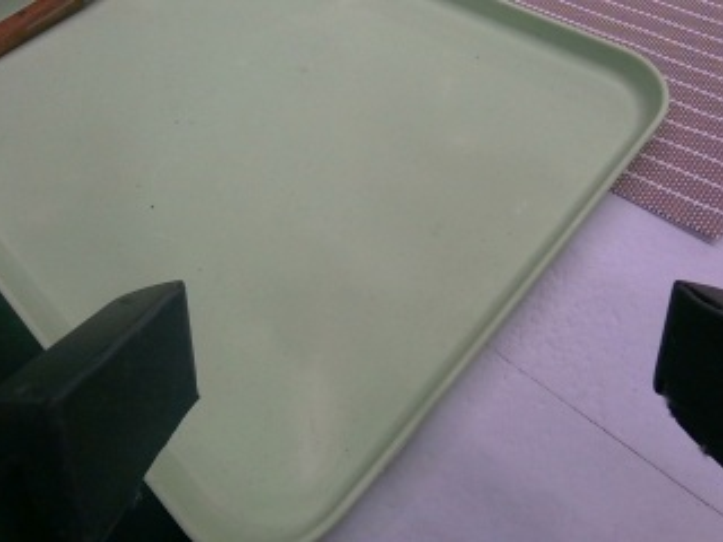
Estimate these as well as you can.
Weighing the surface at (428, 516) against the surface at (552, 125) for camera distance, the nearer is the surface at (428, 516).
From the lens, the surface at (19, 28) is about 0.310 m away.
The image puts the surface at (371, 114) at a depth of 0.243 m.
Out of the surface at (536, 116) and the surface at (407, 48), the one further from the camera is the surface at (407, 48).
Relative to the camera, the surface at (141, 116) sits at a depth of 0.268 m.
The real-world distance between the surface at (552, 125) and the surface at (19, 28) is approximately 0.323 m.
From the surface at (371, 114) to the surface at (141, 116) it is 0.126 m.
